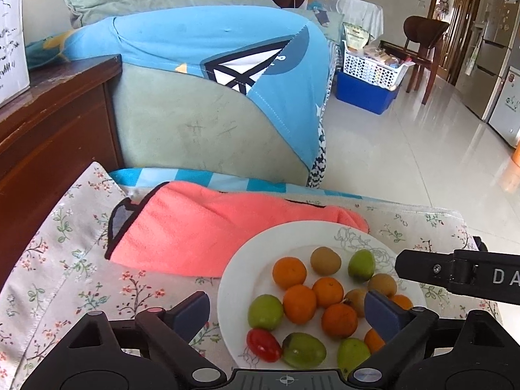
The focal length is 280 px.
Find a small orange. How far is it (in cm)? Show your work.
Location: (290, 272)
Endpoints: (273, 277), (304, 266)
Apparent size = sqrt((304 - 273)^2 + (277 - 266)^2) = 33 px
Actual size: about 3.2 cm
Distance = focal length * actual size / apparent size = 280 * 3.2 / 33 = 27.2 cm
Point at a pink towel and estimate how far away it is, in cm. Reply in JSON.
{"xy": [186, 228], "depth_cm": 27.1}
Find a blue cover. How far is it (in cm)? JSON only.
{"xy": [268, 53], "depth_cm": 28.0}
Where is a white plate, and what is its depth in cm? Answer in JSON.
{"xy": [247, 279], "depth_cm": 25.5}
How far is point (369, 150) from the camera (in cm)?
122.0
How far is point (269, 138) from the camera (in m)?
0.360
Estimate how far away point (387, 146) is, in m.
1.285
